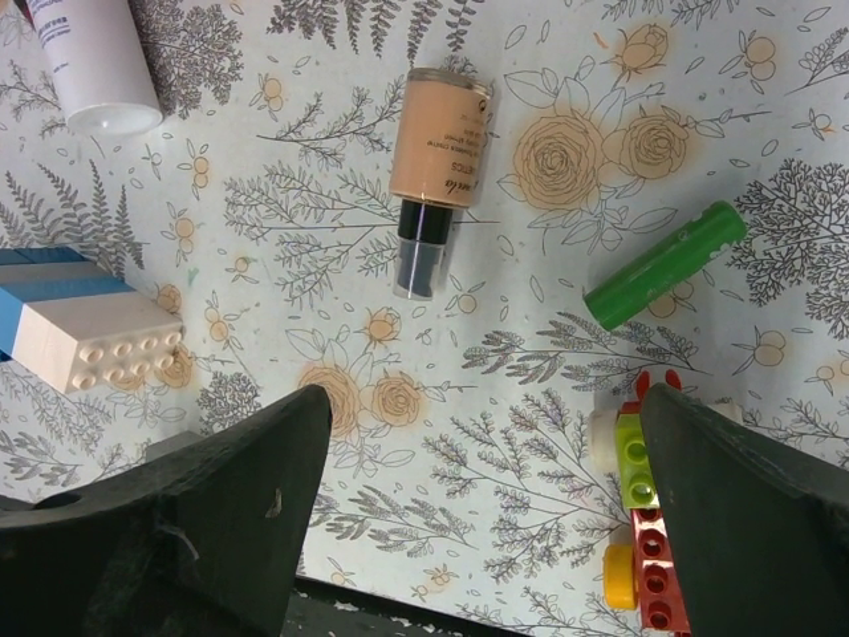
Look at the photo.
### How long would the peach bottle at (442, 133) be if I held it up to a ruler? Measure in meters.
0.095

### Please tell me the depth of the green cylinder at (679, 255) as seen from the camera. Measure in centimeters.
22.7

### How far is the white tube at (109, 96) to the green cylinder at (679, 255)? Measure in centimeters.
28.1

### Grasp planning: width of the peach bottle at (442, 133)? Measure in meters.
0.036

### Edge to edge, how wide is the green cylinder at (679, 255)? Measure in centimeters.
1.8

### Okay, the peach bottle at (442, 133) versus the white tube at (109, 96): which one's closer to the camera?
peach bottle

